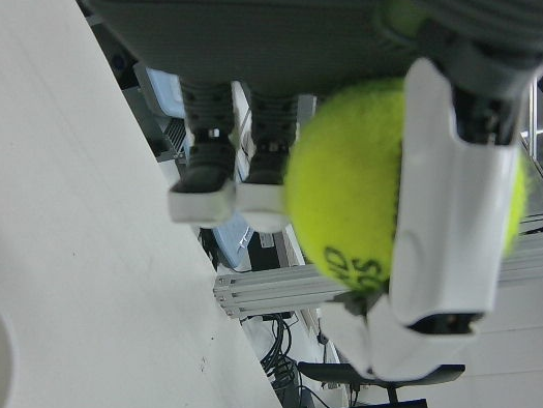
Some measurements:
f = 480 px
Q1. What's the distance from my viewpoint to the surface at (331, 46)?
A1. 3.5 inches

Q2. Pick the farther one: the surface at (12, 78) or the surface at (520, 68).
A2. the surface at (12, 78)

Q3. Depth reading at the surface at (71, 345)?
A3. 15.0 inches

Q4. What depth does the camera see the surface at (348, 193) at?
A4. 3.8 inches

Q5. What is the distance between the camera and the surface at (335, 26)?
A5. 3.3 inches

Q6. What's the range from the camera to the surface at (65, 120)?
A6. 16.9 inches

